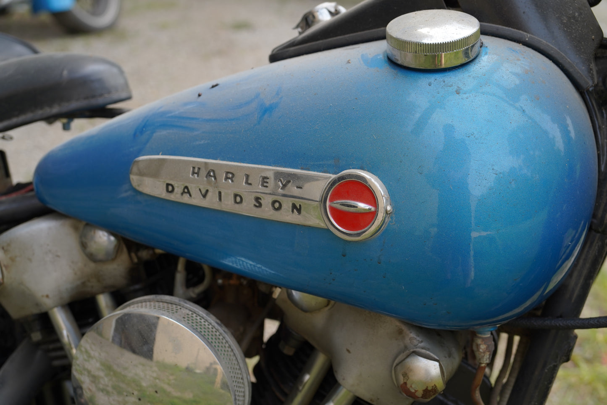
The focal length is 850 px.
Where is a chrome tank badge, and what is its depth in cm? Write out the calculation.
Position in the image: (271, 192)
Edge pixels: (130, 172), (391, 210)
Size in the image = √((391 - 130)² + (210 - 172)²) = 264 px
True size ≈ 25.6 cm
Distance from the camera = focal length · true size / size in the image = 850 · 25.6 / 264 = 82.4 cm
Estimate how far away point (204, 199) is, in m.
0.880
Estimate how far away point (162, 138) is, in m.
0.914
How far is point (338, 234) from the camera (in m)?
0.801
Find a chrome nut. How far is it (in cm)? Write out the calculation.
Position in the image: (419, 376)
Edge pixels: (396, 361), (442, 390)
Size in the image = √((442 - 396)² + (390 - 361)²) = 54 px
True size ≈ 5.4 cm
Distance from the camera = focal length · true size / size in the image = 850 · 5.4 / 54 = 85.0 cm
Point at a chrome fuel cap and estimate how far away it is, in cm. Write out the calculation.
Position in the image: (433, 39)
Edge pixels: (388, 41), (480, 36)
Size in the image = √((480 - 388)² + (41 - 36)²) = 92 px
True size ≈ 8.7 cm
Distance from the camera = focal length · true size / size in the image = 850 · 8.7 / 92 = 80.4 cm
